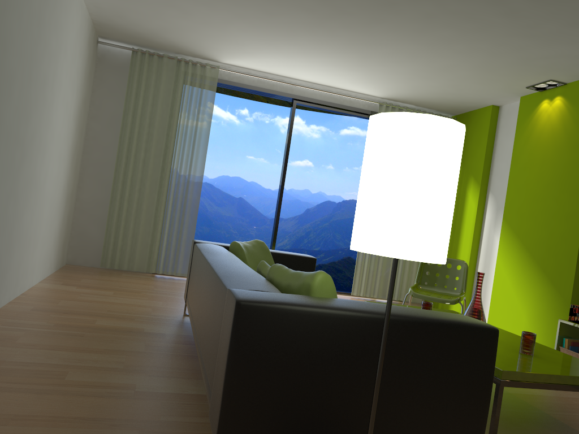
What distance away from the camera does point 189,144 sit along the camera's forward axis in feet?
19.7

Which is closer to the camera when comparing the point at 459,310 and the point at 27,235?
the point at 27,235

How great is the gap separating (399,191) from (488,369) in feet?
3.03

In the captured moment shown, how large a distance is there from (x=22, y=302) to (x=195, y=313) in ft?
5.39

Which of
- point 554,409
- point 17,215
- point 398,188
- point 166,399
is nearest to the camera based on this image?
point 398,188

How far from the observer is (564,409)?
3.05 m

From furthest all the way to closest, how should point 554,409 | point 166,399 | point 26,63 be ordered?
point 26,63 → point 554,409 → point 166,399

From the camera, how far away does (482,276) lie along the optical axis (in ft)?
10.6

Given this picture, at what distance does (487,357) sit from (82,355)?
2.09m

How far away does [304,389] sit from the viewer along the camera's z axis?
1680 mm

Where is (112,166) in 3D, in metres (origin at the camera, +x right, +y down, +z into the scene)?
(-2.09, -0.59, 5.91)

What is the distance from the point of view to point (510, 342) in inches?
122

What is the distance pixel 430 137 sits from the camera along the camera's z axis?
52.9 inches

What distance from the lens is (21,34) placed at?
3.07 m

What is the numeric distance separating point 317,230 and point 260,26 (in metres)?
8.41

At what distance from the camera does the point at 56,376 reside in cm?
240

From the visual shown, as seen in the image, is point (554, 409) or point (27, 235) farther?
point (27, 235)

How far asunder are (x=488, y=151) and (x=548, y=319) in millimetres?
2221

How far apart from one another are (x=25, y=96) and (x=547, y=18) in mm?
3720

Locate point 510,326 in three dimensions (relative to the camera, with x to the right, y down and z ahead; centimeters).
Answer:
(232, 115, 526)

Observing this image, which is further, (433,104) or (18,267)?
(433,104)

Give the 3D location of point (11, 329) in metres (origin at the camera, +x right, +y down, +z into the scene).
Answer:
(-1.68, 0.68, 3.03)

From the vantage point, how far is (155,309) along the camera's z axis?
413 cm
